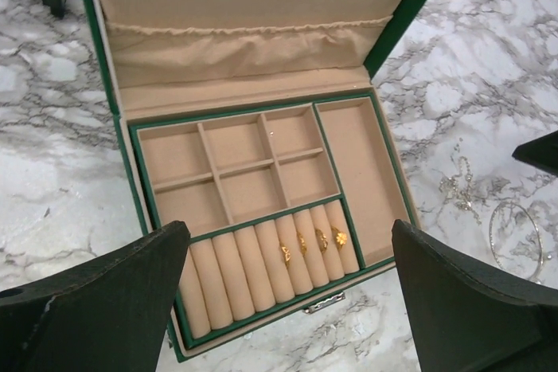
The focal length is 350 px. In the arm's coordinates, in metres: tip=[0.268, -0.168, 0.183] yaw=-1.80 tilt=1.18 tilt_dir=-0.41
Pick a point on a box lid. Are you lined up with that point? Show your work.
Box lid: pixel (280, 31)
Spot straight below the gripper: (231, 250)
Gap right in the picture: about 0.016 m
Gap up in the picture: about 0.151 m
Picture right, in the arm's axes = (cos(yaw), sin(yaw)) = (cos(-1.80), sin(-1.80)) = (-0.227, -0.974)
Picture up, in the arm's axes = (-sin(yaw), cos(yaw)) = (0.974, -0.227)
Move = gap right * picture right + gap up * picture up = 0.016 * (-0.227, -0.974) + 0.151 * (0.974, -0.227) = (0.143, -0.050) m
New position = tip + move = (0.268, -0.168) + (0.143, -0.050) = (0.411, -0.218) m
Distance to move = sqrt(0.143^2 + (-0.050)^2) = 0.151 m
Lined up (within 0.02 m)? 0.151 >= 0.02, so no
